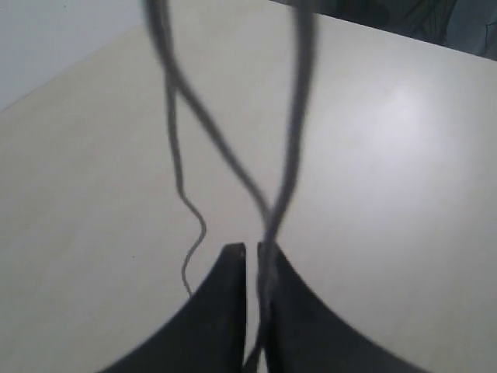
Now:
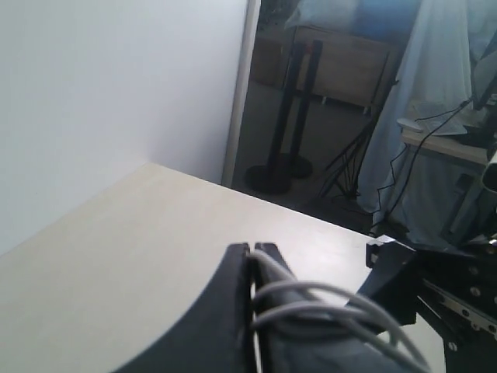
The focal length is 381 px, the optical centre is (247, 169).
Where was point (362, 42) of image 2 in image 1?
out of view
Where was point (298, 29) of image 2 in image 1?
out of view
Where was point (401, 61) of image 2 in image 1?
out of view
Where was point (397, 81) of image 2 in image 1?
out of view
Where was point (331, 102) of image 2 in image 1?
out of view
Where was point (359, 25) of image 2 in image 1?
out of view
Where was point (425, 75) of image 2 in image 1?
out of view
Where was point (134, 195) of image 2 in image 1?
[190, 19]
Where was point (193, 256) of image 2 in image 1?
[272, 89]
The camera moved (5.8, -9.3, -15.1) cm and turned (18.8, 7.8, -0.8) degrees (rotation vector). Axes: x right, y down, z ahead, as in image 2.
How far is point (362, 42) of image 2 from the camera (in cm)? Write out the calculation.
Same point in image 1: out of view, so can't triangulate
Depth by eye ≈ 351.1 cm
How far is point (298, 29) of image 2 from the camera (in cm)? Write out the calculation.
Same point in image 1: out of view, so can't triangulate
Depth by eye ≈ 355.9 cm
